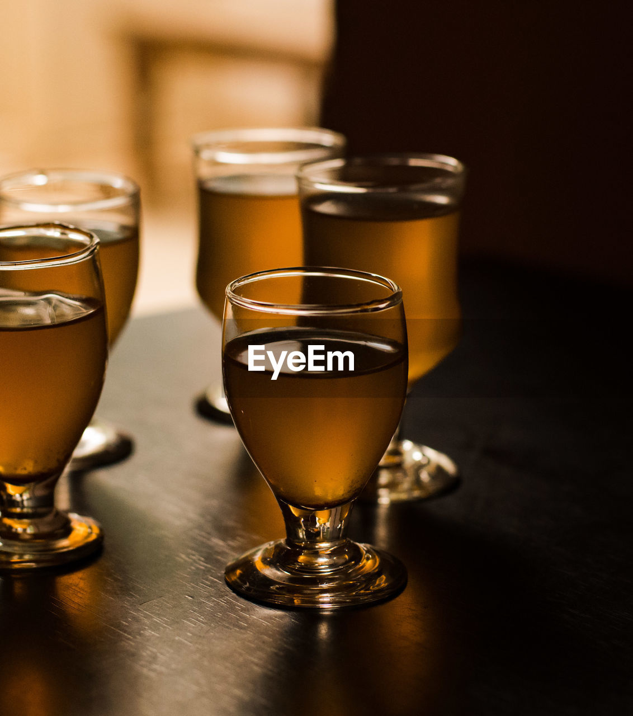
The glass stem seen at x=316, y=539 is approximately 2.2 centimeters in width.
The physical width of the glass of beer seen at x=404, y=251 comes out to 5.8 centimeters.
In actual size, the bigger of the glass of beer seen at x=404, y=251 and the glass foot seen at x=316, y=575 is the glass of beer.
